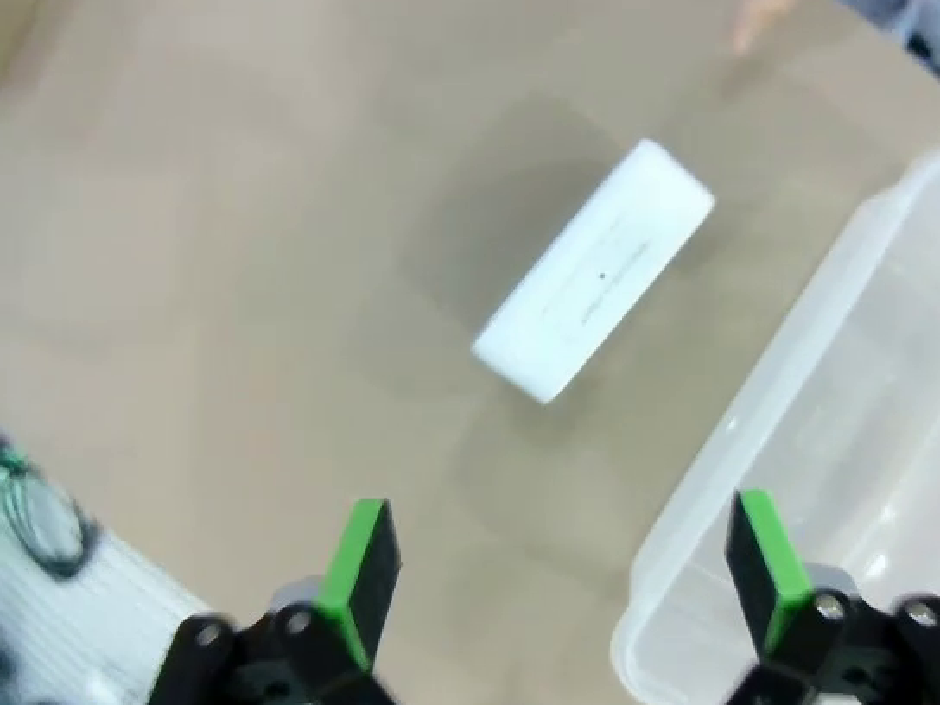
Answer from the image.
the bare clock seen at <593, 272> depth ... 29.5cm
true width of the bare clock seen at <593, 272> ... 4.8cm
